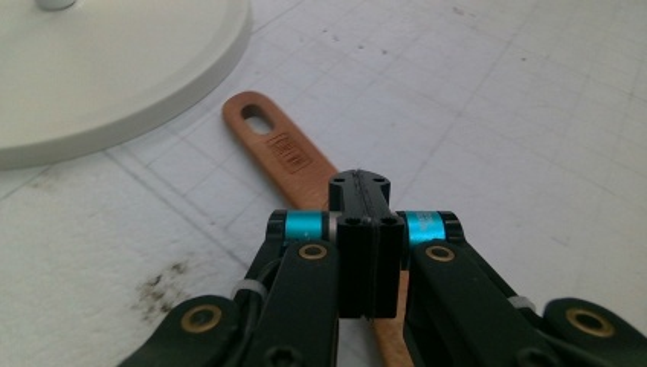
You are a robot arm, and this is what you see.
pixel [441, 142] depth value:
6 in.
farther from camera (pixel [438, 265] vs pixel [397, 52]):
Pixel [397, 52].
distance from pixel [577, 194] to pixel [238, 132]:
6 in.
